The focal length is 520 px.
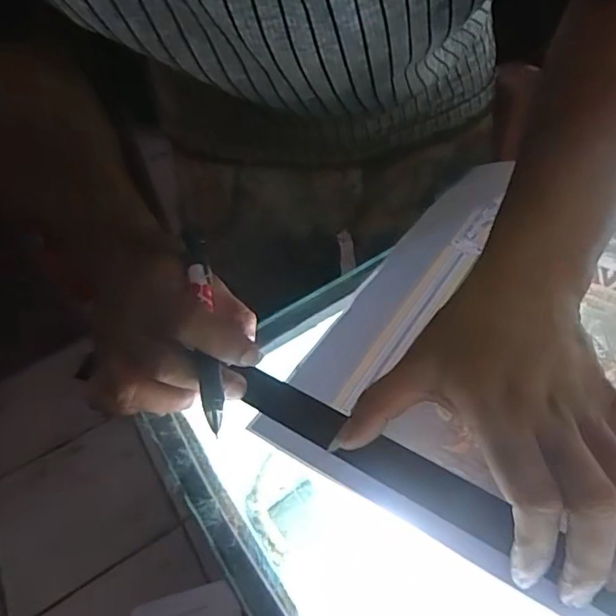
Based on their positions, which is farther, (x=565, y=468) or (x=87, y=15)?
(x=87, y=15)

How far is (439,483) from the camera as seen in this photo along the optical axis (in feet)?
0.857

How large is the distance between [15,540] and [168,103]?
0.900m

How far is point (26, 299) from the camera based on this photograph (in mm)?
1179

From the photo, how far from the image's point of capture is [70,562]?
975mm

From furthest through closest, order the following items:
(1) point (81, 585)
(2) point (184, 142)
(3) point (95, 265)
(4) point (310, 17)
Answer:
(1) point (81, 585)
(2) point (184, 142)
(3) point (95, 265)
(4) point (310, 17)

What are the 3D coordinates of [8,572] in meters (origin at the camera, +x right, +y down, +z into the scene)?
(-0.530, 0.473, 0.985)

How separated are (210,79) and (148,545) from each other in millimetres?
893

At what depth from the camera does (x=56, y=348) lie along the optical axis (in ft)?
3.974

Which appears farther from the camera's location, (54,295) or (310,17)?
(54,295)

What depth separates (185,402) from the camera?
0.298 meters

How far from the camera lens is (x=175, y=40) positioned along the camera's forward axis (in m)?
0.291

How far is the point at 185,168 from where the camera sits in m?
0.567

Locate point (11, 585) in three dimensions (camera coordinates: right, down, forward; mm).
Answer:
(-516, 487, 967)

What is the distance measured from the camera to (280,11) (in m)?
0.253

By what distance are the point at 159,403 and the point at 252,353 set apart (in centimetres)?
5.6

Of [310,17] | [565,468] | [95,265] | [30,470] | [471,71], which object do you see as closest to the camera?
[565,468]

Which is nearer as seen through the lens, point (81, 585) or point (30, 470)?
point (81, 585)

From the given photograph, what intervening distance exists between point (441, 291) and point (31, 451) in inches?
42.56

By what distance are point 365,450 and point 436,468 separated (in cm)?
3.8

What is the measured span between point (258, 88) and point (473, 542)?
0.943 ft

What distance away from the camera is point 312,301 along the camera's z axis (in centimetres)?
35.9

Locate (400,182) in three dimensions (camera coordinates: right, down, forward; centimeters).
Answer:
(9.6, -12.9, 53.0)
